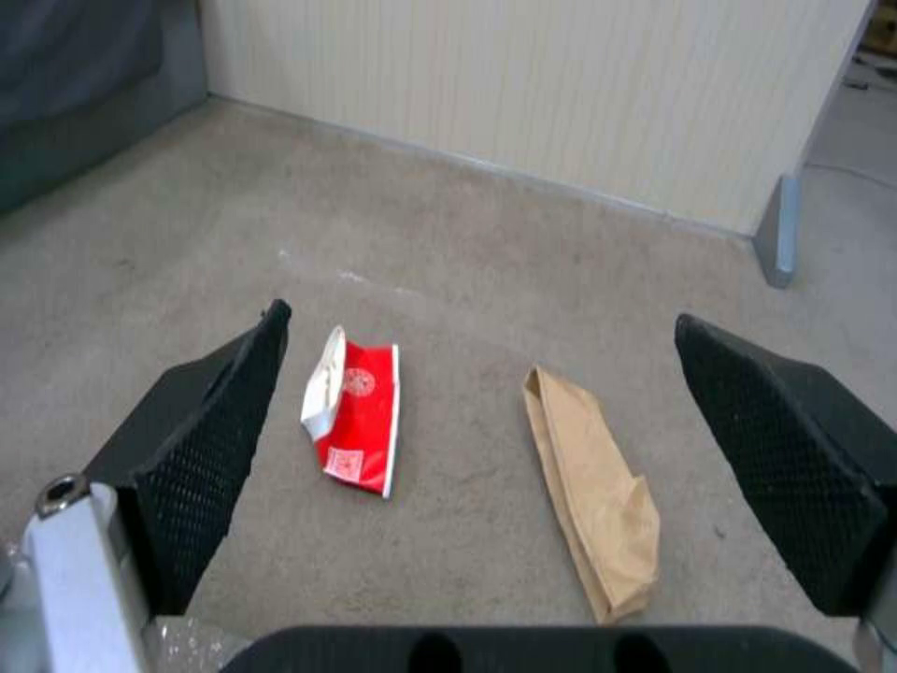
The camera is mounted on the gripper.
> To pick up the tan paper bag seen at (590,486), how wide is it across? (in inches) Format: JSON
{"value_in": 3.1}
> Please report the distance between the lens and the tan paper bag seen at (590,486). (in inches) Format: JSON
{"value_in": 17.3}
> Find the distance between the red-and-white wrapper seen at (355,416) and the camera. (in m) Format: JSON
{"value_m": 0.492}
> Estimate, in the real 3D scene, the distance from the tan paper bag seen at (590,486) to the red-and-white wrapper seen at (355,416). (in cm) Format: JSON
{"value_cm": 24.7}
